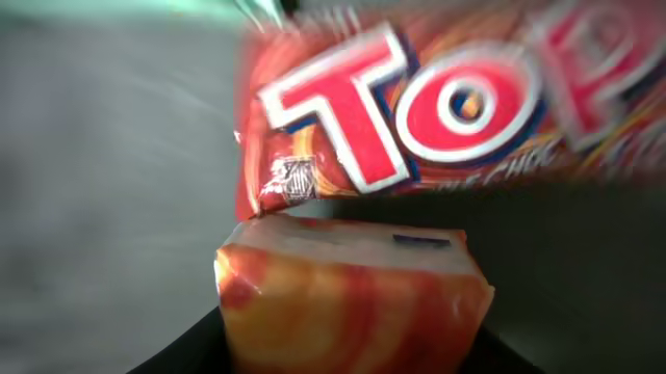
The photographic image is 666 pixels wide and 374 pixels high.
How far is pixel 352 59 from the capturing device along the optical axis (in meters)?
0.087

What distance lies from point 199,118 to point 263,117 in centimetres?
3.2

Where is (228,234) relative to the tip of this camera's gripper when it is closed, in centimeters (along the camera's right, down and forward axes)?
(-3.8, -1.7, 2.6)

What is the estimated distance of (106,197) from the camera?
12.0 centimetres

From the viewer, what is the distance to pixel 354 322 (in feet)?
0.200

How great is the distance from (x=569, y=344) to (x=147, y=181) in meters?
0.168

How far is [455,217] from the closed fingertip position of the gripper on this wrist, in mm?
51

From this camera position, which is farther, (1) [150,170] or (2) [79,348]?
(2) [79,348]

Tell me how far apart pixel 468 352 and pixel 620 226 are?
9.2cm

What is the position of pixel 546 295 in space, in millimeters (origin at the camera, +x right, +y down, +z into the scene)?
(78, 40, 123)

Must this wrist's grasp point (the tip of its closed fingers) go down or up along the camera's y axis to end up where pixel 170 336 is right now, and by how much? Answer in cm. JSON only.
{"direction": "down", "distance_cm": 2.7}

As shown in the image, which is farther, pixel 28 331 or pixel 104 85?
pixel 28 331

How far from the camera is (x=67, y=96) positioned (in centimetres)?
10.9

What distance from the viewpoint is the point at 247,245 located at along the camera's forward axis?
6.7cm

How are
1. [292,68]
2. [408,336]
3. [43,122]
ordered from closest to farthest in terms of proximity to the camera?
1. [408,336]
2. [292,68]
3. [43,122]

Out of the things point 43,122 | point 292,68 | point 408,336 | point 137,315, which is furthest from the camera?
point 137,315

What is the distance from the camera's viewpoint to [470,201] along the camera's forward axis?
0.112m

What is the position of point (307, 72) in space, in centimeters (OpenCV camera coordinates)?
(-0.7, -3.0, 8.8)

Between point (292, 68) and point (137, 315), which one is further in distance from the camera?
point (137, 315)

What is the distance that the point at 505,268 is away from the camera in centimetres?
12.0

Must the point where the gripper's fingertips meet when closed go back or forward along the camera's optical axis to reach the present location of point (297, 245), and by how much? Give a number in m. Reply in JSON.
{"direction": "back", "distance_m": 0.026}

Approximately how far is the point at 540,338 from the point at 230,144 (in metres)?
0.135

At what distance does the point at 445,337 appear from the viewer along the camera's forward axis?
0.061 meters

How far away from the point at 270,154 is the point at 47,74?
0.270 feet

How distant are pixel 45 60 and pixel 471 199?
0.144 meters

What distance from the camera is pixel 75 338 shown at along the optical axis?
13.9cm

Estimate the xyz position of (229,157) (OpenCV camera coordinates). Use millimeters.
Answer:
(-35, -10, 112)
